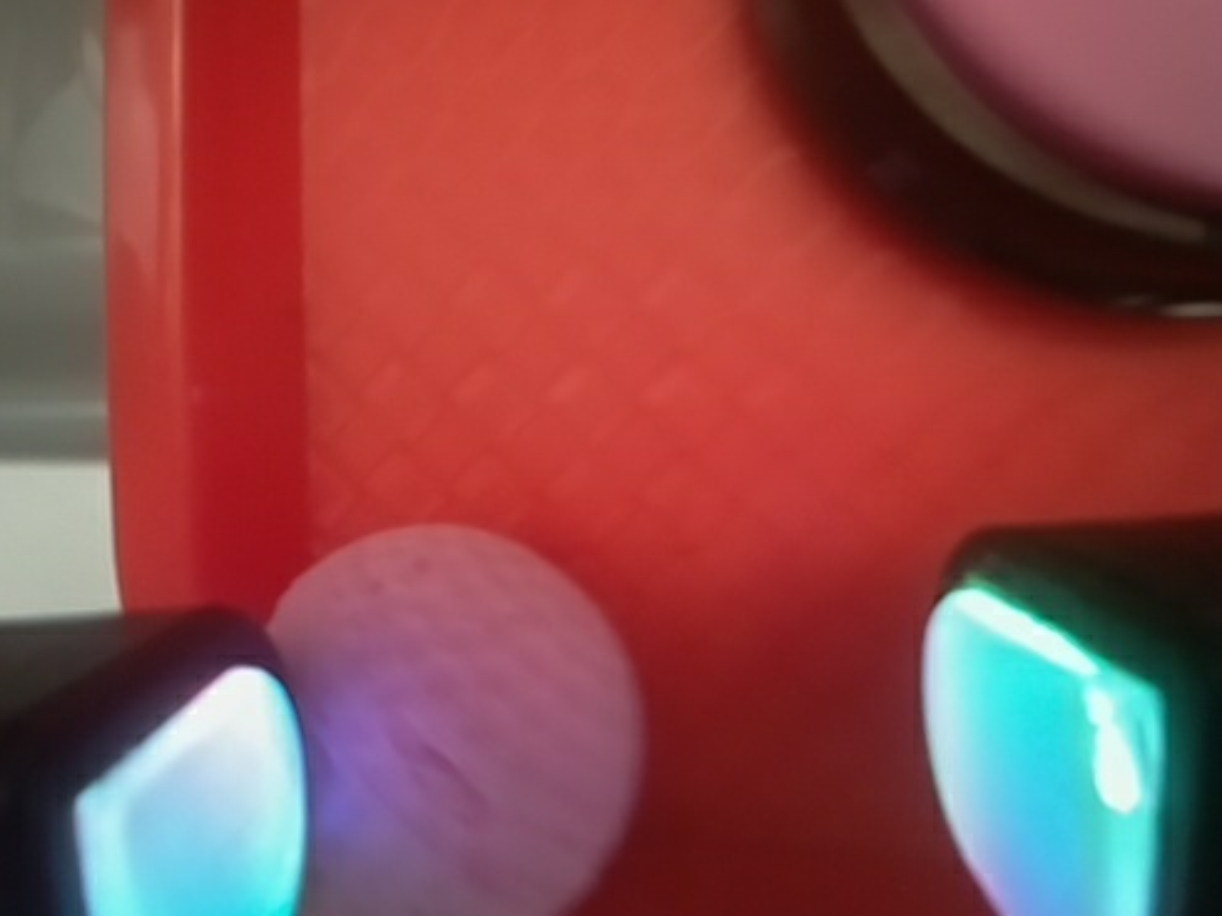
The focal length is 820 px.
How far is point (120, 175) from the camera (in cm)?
9.2
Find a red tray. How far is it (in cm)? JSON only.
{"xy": [486, 245], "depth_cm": 10.2}
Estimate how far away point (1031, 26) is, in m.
0.06
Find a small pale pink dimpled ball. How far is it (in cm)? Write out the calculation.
Location: (464, 685)
Edge pixels: (311, 754), (639, 716)
Apparent span = √((639 - 311)² + (754 - 716)²) = 330 px
True span ≈ 3.4 cm
Distance from the camera = focal length · true span / apparent span = 820 · 3.4 / 330 = 8.4 cm
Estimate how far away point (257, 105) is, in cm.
10.1
